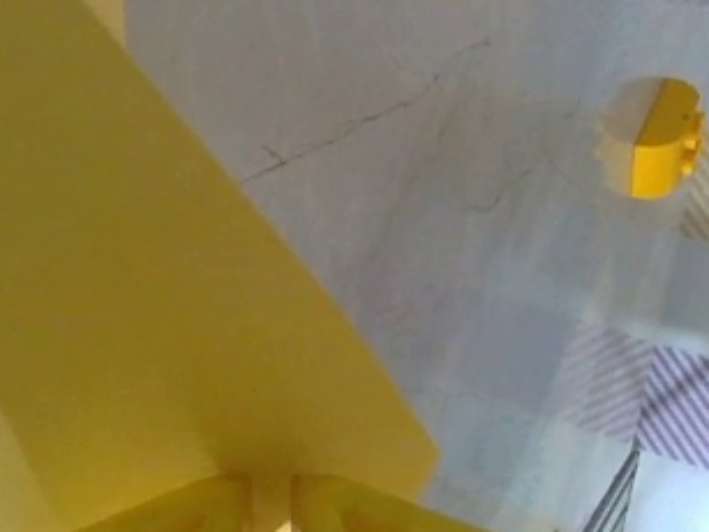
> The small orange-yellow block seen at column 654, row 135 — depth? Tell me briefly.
Roughly 44.7 centimetres from the viewpoint.
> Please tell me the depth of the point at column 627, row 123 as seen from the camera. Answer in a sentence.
The depth is 41.7 centimetres.
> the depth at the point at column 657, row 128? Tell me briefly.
Approximately 45.1 centimetres.
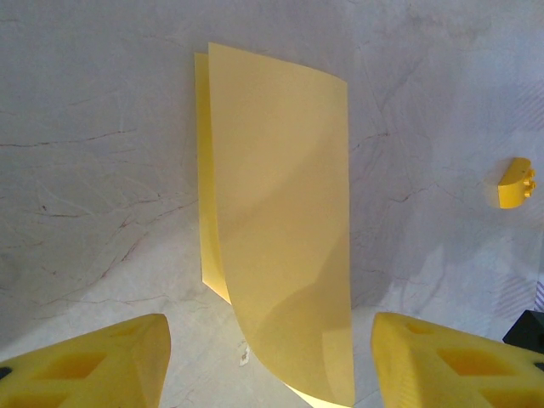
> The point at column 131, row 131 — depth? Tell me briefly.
Roughly 11.8 centimetres from the viewpoint.
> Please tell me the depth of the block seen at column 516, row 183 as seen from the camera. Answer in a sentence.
The depth is 36.2 centimetres.
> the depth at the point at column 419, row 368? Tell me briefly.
Approximately 6.6 centimetres.
